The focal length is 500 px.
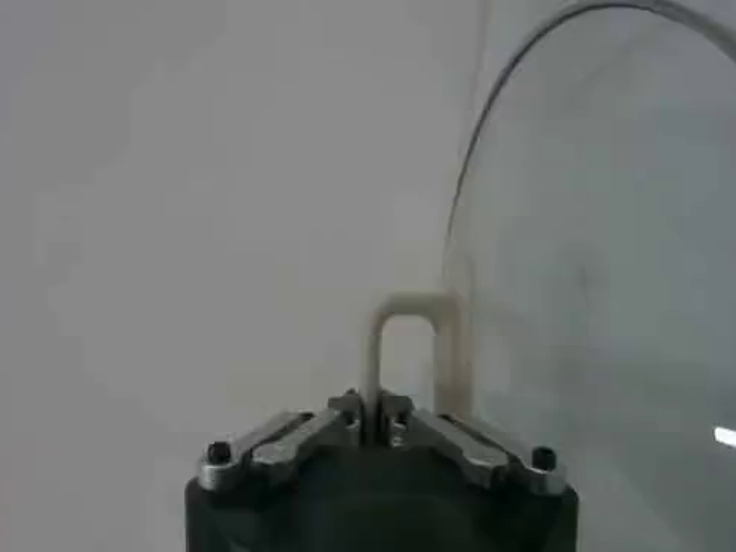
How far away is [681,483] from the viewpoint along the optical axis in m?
0.180

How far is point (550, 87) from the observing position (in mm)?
328

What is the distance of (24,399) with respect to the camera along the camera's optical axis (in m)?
0.455

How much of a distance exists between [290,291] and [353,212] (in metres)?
0.100

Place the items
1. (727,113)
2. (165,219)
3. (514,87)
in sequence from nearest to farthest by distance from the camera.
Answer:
1. (727,113)
2. (514,87)
3. (165,219)

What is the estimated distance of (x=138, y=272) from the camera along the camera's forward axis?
461mm

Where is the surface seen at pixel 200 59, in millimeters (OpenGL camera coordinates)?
(-160, 206, -461)

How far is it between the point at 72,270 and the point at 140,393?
0.134 meters

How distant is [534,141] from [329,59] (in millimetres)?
235

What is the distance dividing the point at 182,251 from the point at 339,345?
17.9 centimetres

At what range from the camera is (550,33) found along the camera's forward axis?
0.333 m

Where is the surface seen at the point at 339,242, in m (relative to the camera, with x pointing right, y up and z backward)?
(-0.029, 0.033, -0.491)

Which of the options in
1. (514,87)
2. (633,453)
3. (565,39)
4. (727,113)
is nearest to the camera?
(727,113)

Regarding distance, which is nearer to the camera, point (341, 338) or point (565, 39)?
point (565, 39)

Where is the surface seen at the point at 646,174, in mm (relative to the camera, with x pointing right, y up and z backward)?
(119, 43, -217)

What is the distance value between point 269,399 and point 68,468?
0.208m

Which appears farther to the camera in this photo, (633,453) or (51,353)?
(51,353)

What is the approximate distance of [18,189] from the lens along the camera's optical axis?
1.437 feet

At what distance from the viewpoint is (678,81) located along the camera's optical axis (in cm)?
20.0

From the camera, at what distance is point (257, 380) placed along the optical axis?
48.7 centimetres

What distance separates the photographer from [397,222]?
19.57 inches

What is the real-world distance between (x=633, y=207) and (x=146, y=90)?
1.391ft
